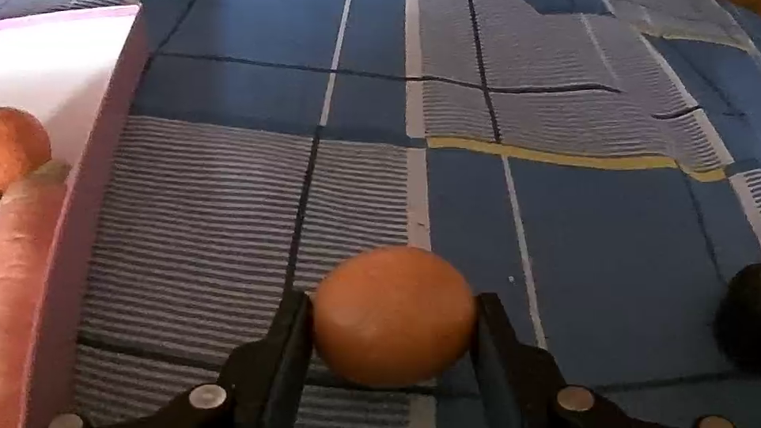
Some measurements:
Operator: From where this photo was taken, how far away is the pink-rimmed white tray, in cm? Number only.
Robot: 15.0
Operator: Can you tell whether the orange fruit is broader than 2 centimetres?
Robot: yes
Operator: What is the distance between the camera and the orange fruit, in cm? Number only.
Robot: 10.1
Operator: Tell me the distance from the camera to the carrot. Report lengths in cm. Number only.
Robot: 9.4
